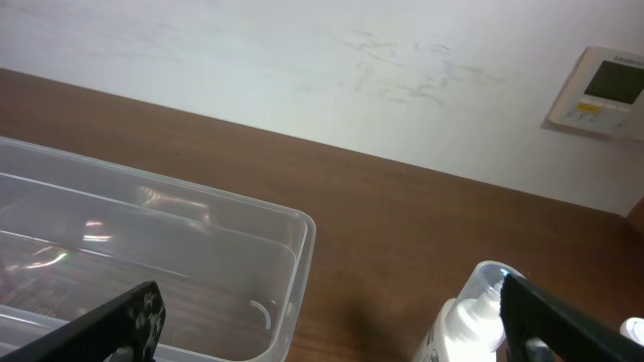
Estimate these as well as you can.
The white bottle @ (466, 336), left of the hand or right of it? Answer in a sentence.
To grasp the white bottle @ (466, 336), the jaws have to slide right.
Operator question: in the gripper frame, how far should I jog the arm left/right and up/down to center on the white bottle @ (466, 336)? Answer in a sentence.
To center the white bottle @ (466, 336) on the tool axis, the gripper moves 0.080 m to the right and 0.079 m down.
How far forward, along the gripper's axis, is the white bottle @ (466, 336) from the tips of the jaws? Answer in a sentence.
Depth-wise, along the approach, the white bottle @ (466, 336) lies in front of the fingers by 0.053 m.
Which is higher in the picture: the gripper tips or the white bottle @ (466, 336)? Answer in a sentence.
In the picture, the gripper tips appear higher than the white bottle @ (466, 336).
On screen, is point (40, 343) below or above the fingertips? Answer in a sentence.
In the photo, point (40, 343) is below the fingertips.
